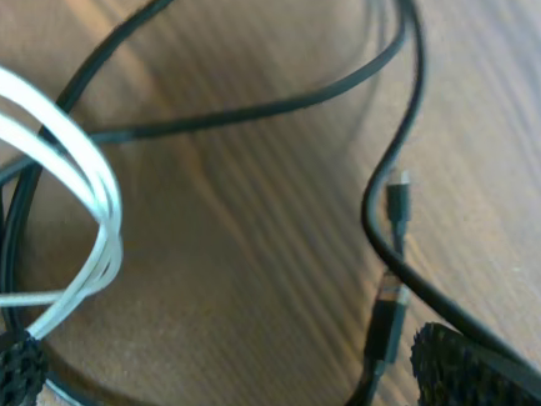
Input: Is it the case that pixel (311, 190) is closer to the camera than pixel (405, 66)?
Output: Yes
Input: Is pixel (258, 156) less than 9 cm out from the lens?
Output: No
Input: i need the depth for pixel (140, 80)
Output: Around 15.6 cm
